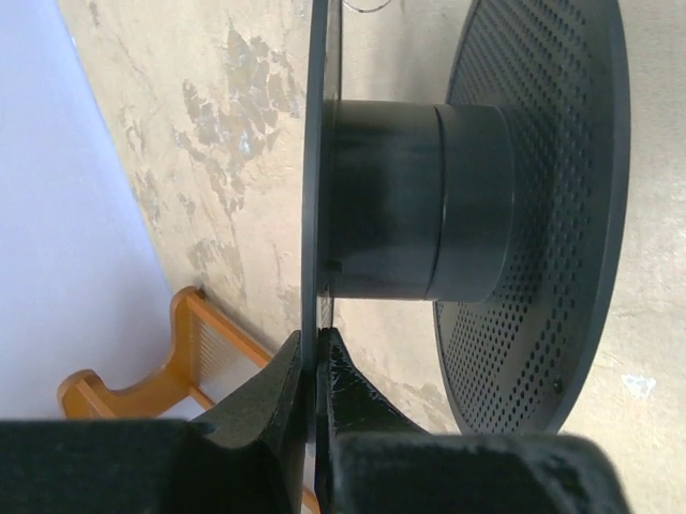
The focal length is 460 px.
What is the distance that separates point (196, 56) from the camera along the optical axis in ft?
1.31

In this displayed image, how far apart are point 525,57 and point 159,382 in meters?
0.56

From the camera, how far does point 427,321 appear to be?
0.35 m

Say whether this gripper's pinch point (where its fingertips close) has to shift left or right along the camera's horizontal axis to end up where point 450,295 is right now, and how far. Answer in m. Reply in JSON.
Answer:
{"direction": "right", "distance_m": 0.048}

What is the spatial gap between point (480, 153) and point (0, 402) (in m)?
0.58

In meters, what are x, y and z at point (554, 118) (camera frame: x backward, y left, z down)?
(-0.131, -0.060, -0.040)

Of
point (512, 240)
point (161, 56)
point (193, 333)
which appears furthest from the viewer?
point (193, 333)

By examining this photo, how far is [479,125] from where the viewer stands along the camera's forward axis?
16.0 cm

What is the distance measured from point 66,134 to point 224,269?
0.868 ft

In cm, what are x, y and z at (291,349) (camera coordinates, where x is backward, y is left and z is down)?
(-12.1, 1.4, 2.4)

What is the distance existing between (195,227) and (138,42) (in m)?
0.19

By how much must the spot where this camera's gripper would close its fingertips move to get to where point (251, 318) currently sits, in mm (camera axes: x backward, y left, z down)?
(-359, 93, 42)

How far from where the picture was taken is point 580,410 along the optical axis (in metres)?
0.30

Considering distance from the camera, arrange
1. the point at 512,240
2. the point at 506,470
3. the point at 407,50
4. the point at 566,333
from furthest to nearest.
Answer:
the point at 407,50
the point at 512,240
the point at 566,333
the point at 506,470

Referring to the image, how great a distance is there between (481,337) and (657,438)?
190 millimetres

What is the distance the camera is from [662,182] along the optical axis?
0.23 m

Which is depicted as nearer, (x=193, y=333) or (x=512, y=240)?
(x=512, y=240)

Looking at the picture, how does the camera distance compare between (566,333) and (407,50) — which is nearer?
(566,333)

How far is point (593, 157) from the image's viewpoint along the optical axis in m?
0.11

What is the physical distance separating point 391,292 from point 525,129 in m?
0.07

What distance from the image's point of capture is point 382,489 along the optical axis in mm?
30

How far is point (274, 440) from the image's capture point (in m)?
0.06

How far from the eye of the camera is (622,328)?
0.27m

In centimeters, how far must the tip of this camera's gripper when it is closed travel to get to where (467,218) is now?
6.4

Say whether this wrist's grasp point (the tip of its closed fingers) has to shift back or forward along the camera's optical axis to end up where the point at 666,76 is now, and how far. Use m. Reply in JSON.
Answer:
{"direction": "forward", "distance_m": 0.062}

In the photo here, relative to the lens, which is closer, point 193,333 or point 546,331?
point 546,331

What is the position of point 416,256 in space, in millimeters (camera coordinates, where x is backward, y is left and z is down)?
(-158, -25, 0)
